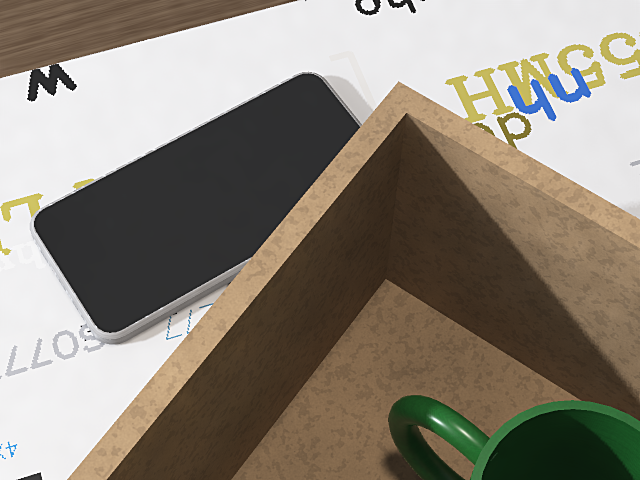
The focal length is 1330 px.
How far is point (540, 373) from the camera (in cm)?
51.1
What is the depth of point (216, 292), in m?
0.531
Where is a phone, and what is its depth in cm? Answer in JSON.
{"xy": [190, 207], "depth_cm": 54.0}
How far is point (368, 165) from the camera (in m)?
0.424
